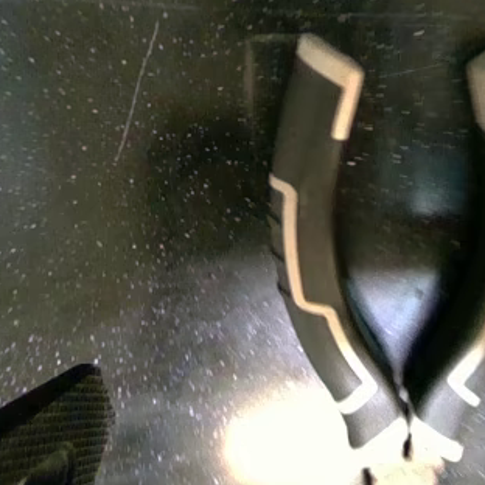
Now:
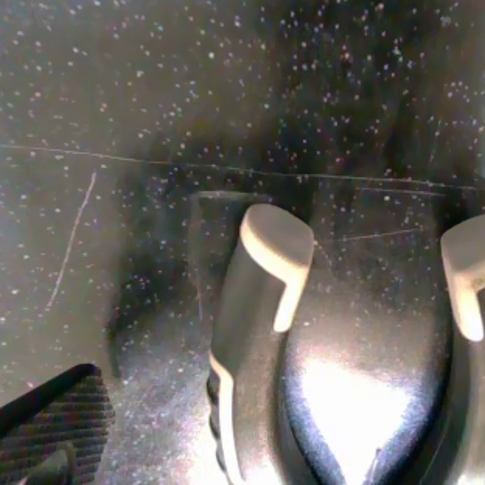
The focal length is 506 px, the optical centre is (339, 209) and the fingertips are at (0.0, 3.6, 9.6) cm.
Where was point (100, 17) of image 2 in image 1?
out of view
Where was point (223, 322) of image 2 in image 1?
[285, 140]
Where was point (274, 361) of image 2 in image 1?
[334, 174]
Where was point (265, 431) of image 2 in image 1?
[326, 248]
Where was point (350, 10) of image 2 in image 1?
out of view
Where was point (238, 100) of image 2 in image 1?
out of view
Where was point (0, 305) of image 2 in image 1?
[71, 162]
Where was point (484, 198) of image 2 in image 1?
out of view
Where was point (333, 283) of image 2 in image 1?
[374, 121]
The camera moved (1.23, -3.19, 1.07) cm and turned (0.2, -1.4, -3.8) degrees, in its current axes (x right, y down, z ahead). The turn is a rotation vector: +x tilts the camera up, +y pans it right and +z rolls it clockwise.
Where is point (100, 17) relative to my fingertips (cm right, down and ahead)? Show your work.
In image 1: out of view, so can't triangulate
Depth by eye ≈ 7.9 cm
Right of the camera = (x − centre x) × depth ÷ focal length = (100 − 339) × 7.9 ÷ 506 = -3.7 cm
Down from the camera = (y − centre y) × depth ÷ focal length = (17 − 209) × 7.9 ÷ 506 = -3.0 cm
Offset = (right, down, depth) − fingertips = (-3.7, -3.0, 7.9) − (0.0, 3.6, 9.6) = (-3.7, -6.6, -1.7) cm
Between the fingers? no
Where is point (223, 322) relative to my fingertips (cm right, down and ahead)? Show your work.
In image 1: (285, 140)
Lens distortion: small
Corrected for the turn = (285, 140) rotated by (-0.2, 1.4, 3.8) degrees = (302, 139)
Disparity in y = 139 − 322 = -183 px
Pixels from centre = 139 − 209 = -70 px
Depth = (focal length × move down − pixels from centre × move ahead) ÷ disparity = (506 × (-3.19) − (-70) × 1.07) ÷ (-183) = (-1614.14 − (-74.9)) ÷ (-183) = -1539.24 ÷ (-183) = 8.4 cm
Right of the camera = (x − centre x) × depth ÷ focal length = (223 − 339) × 8.4 ÷ 506 = -1.9 cm
Down from the camera = (y − centre y) × depth ÷ focal length = (322 − 209) × 8.4 ÷ 506 = 1.9 cm
Offset = (right, down, depth) − fingertips = (-1.9, 1.9, 8.4) − (0.0, 3.6, 9.6) = (-1.9, -1.7, -1.2) cm
Between the fingers? no
